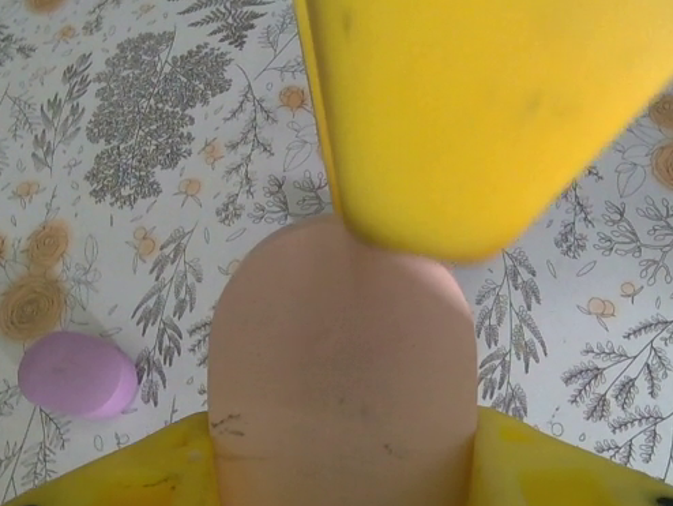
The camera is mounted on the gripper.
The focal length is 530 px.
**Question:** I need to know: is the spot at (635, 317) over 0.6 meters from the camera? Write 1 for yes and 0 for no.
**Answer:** 0

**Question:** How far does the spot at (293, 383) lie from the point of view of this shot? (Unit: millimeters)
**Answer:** 75 millimeters

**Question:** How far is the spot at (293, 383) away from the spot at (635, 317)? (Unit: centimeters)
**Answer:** 26.0 centimeters

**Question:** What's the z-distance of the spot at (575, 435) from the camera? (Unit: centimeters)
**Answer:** 25.6 centimeters

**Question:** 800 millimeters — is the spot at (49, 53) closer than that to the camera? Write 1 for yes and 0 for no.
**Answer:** 1

